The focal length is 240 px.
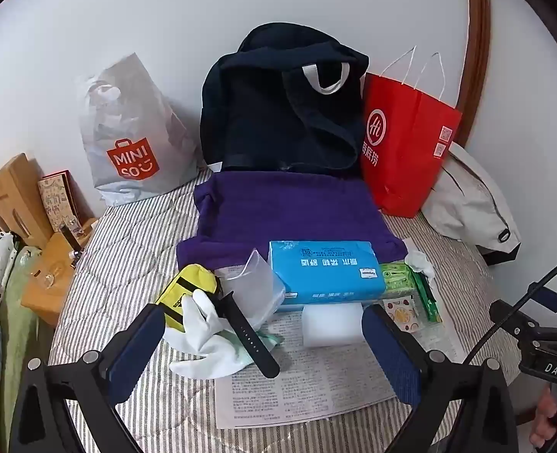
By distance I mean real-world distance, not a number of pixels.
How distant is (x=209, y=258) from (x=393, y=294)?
0.29m

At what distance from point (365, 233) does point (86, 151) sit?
1.902ft

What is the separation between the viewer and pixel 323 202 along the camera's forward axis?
0.49m

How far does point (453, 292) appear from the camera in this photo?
13.69 inches

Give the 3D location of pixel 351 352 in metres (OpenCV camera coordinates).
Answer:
(0.099, 0.164, 0.270)

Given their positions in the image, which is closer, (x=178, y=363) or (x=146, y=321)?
(x=146, y=321)

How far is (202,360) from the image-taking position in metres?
0.23

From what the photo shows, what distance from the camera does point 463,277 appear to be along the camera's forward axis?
0.38 metres

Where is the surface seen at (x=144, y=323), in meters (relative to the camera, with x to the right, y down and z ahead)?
(-0.055, 0.040, 0.080)

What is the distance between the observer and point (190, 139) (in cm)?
49.5

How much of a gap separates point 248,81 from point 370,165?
12.73 inches

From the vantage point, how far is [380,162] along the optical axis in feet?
1.50

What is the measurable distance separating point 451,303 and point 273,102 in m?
0.54

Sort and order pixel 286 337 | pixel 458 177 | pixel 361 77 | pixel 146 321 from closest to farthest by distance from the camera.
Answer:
pixel 146 321 → pixel 286 337 → pixel 458 177 → pixel 361 77

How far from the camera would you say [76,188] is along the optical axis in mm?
566

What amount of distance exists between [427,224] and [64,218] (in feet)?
3.58

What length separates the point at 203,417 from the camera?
0.19 meters

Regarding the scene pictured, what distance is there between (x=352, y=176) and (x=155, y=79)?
0.53 meters

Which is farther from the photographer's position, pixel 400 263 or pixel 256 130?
pixel 256 130

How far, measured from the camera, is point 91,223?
62.4cm

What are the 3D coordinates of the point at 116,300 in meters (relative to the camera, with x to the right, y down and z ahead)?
(-0.250, 0.113, 0.290)

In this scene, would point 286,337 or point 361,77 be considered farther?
point 361,77

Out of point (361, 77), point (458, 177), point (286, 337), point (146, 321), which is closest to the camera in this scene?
point (146, 321)
